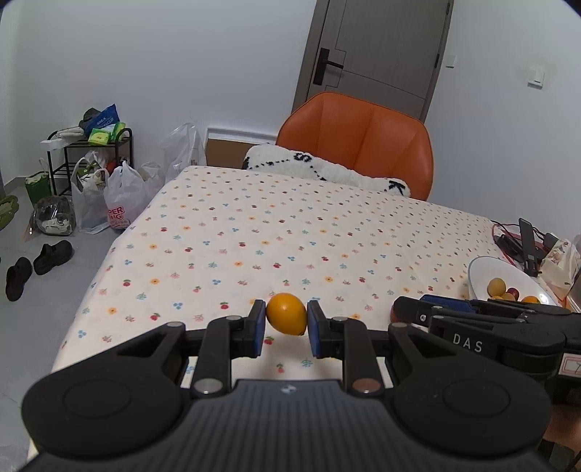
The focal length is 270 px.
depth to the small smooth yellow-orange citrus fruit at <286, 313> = 14.3 centimetres
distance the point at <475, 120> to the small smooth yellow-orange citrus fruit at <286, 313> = 154.7 centimetres
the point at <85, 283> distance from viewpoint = 101.0 centimetres
